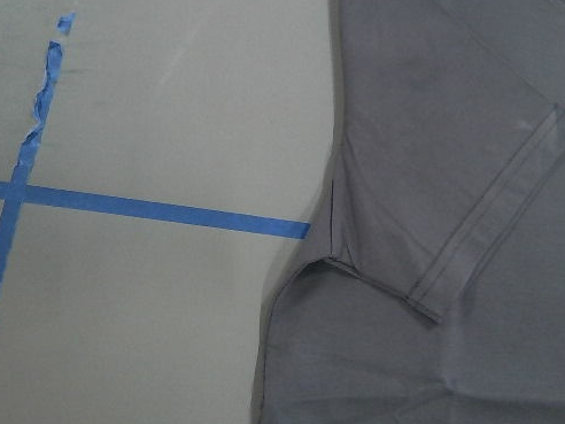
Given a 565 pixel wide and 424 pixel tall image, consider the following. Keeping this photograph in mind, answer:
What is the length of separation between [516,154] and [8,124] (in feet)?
1.011

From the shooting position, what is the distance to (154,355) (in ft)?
0.942

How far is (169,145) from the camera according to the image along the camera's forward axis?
1.042ft

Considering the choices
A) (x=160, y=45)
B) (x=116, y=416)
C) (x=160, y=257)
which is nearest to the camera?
(x=116, y=416)

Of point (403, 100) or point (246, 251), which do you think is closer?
point (246, 251)

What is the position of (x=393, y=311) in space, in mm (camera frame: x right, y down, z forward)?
(63, 57, 305)

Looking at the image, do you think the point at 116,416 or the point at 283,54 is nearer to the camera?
the point at 116,416

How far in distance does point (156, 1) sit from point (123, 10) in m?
0.022

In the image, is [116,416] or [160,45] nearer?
[116,416]

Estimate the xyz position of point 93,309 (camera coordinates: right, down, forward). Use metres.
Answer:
(-0.101, 0.052, 0.290)

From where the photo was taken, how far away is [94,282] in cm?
29.4

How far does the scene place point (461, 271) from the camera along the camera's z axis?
0.314 metres

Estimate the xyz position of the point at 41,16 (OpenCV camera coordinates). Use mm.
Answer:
(-148, -120, 330)

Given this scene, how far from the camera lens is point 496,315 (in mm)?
309

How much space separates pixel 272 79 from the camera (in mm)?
335

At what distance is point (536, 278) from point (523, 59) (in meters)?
0.150

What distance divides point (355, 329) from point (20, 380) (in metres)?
0.177

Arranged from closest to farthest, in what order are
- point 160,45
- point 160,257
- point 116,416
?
point 116,416
point 160,257
point 160,45

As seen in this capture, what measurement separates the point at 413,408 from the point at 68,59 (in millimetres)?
285

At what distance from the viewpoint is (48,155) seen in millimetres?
309

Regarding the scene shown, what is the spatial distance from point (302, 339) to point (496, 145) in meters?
0.174

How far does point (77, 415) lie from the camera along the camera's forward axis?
0.907ft

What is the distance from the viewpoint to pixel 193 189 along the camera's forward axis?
0.312 m
